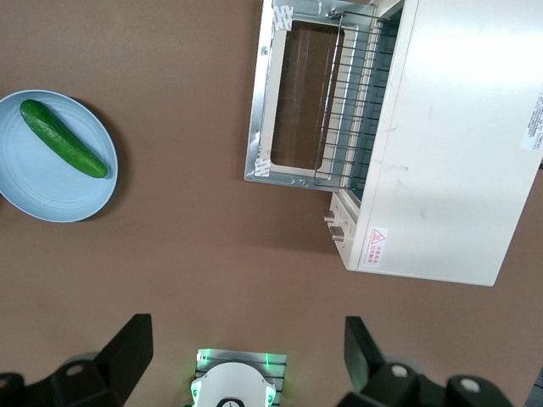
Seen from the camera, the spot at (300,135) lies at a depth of 0.578m.
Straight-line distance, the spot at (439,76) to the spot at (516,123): 0.106m.
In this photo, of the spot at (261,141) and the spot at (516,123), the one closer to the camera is the spot at (516,123).
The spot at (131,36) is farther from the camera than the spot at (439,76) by 0.168m.
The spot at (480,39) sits 0.339m from the camera.
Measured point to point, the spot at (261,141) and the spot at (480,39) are 0.319m apart.
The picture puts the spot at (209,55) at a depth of 0.532m.
